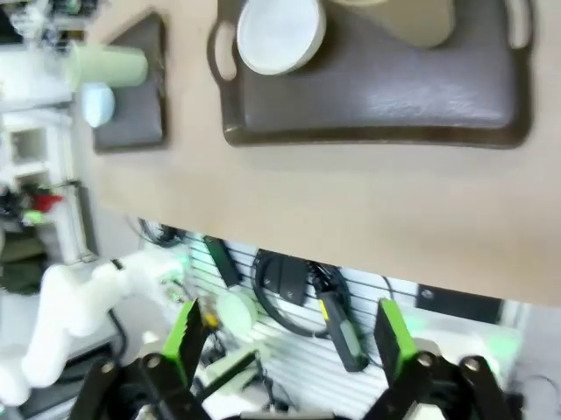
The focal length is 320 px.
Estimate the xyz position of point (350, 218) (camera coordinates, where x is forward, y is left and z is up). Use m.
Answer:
(0.386, -0.080, -0.001)

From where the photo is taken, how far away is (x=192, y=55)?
483 mm

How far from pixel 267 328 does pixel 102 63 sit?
68.8cm

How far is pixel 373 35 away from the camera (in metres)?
0.304

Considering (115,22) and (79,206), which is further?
(79,206)

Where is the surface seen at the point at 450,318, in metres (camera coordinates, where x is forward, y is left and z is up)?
(0.453, -0.271, -0.164)

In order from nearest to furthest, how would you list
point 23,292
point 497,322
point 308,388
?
point 497,322 < point 308,388 < point 23,292

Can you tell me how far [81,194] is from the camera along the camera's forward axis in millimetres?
3457

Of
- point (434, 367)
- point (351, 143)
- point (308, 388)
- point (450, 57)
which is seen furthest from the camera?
point (308, 388)

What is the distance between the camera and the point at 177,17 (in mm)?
485

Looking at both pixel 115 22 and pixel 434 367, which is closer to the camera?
pixel 434 367

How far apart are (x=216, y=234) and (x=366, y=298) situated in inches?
11.76

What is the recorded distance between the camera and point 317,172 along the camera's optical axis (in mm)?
398

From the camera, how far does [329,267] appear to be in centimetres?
58.8

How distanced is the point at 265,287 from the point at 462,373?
2.083 ft

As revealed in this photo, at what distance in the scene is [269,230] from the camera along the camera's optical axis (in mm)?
470

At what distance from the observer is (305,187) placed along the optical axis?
41.4 cm

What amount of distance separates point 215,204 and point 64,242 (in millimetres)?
4005

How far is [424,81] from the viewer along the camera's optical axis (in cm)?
28.7

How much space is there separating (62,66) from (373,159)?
4323 millimetres

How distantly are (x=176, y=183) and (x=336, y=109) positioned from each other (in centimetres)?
35.9

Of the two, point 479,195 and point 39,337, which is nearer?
point 479,195

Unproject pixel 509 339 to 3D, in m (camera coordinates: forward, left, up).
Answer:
(0.397, -0.364, -0.197)
